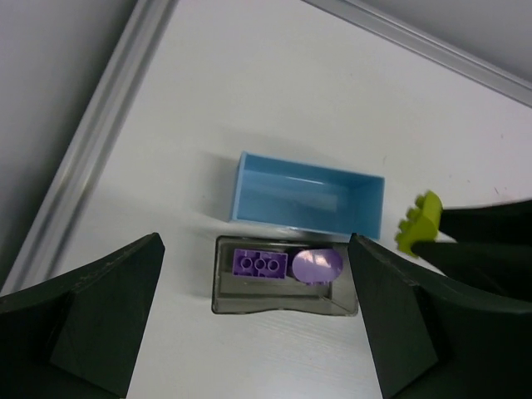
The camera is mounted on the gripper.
1. To make the purple lego at (250, 263) as far from the camera as the lime green lego at (420, 226), which way would the purple lego at (250, 263) need to move, toward the camera or away from the camera?
Toward the camera
2. If a sensor reports each object's distance from the lens in meters, which reading would be lower, the purple lego at (250, 263) or the lime green lego at (420, 226)?
The lime green lego
3. In standard pixel coordinates, does the purple lego at (250, 263) have a larger x-coordinate than the lime green lego at (420, 226)?
No
4. Using only one horizontal arrow key, which one, left or right, walks a crosshair from the purple lego at (250, 263) onto the lime green lego at (420, 226)?
Right
